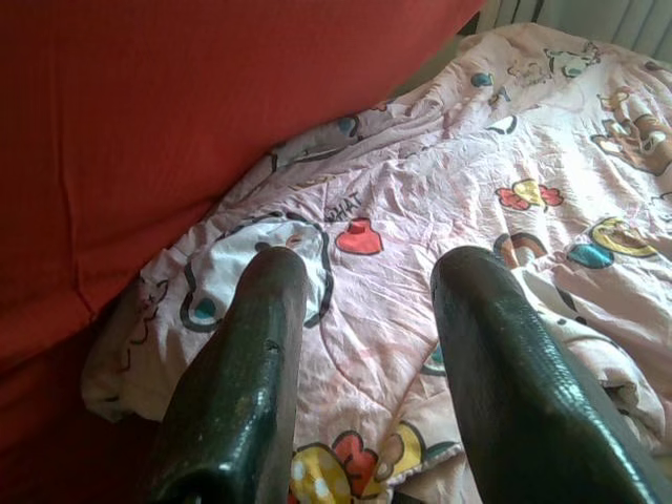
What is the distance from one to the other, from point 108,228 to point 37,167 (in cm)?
14.4

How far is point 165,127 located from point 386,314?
29.1 centimetres

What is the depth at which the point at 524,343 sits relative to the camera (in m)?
0.064

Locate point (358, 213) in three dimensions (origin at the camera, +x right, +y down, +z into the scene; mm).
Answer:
(32, -52, 574)

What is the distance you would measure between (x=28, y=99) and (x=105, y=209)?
0.151m

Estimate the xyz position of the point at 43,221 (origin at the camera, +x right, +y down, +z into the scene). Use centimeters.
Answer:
(-23.0, -2.5, 33.3)

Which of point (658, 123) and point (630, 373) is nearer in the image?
point (630, 373)

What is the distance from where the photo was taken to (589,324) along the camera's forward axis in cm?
43.8

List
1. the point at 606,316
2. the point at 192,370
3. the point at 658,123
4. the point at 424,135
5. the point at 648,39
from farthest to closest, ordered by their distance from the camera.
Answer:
the point at 648,39
the point at 658,123
the point at 424,135
the point at 606,316
the point at 192,370

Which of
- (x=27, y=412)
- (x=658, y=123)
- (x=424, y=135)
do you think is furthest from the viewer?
(x=658, y=123)

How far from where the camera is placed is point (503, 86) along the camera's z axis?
935 millimetres

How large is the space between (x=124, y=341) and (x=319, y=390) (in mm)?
275

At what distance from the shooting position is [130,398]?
1.594ft

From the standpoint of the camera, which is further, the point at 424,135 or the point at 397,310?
the point at 424,135

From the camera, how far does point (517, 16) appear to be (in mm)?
1341

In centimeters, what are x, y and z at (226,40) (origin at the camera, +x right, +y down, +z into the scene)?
(-7.9, -15.5, 30.8)

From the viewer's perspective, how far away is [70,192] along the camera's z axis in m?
0.325

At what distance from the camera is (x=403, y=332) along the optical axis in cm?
45.4

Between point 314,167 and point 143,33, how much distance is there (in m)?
0.443

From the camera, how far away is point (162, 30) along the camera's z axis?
0.262 metres

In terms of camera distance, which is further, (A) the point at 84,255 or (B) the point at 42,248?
(A) the point at 84,255

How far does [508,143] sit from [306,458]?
0.614m

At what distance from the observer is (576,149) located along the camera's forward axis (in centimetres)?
76.6
